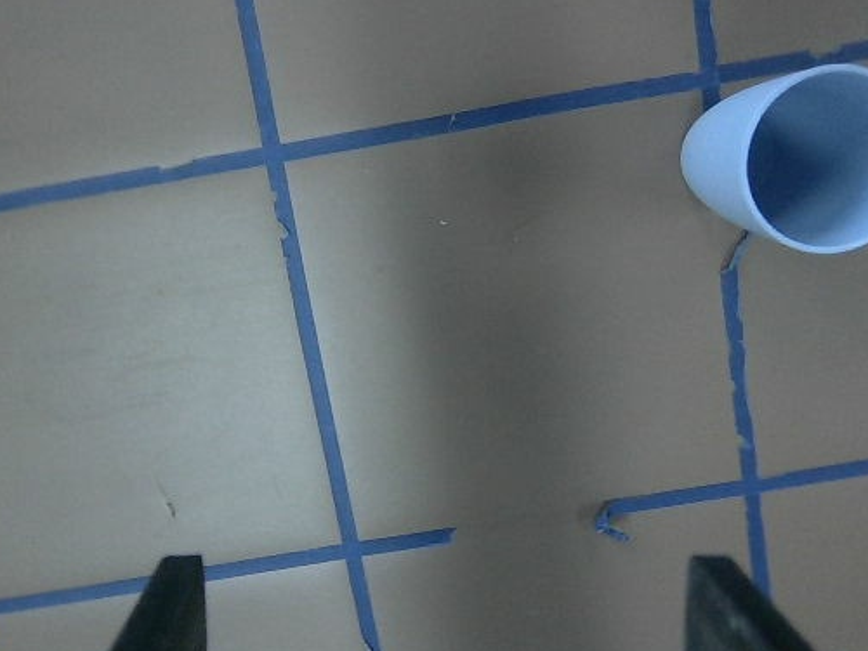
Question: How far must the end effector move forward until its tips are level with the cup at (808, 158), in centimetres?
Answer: The cup at (808, 158) is 28.6 cm ahead.

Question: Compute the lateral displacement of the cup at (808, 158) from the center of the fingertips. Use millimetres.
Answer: Probably 221 mm right.

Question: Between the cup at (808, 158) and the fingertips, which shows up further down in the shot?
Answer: The fingertips are further down in the shot.

